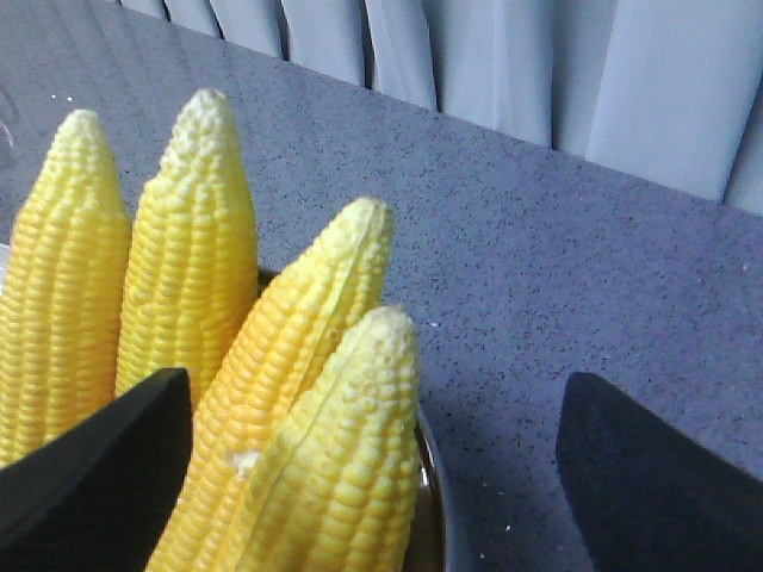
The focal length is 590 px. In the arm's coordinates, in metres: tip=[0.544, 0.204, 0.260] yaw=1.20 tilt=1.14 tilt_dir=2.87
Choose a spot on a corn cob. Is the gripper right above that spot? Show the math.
Corn cob: pixel (192, 267)
Where the gripper would land: (398, 458)
Error right in the image ≈ -0.064 m
Error up in the image ≈ 0.067 m
Image right, in the arm's axes = (cos(yaw), sin(yaw)) = (cos(1.20), sin(1.20)) = (0.362, 0.932)
Image up, in the arm's axes = (-sin(yaw), cos(yaw)) = (-0.932, 0.362)
Move = error right × image right + error up × image up = -0.064 × (0.362, 0.932) + 0.067 × (-0.932, 0.362) = (-0.086, -0.035) m
Target = tip + move = (0.544, 0.204) + (-0.086, -0.035) = (0.458, 0.169) m
Length of the move = √((-0.086)² + (-0.035)²) = 0.093 m
Lined up (within 0.02 m)? 0.093 ≥ 0.02, so no
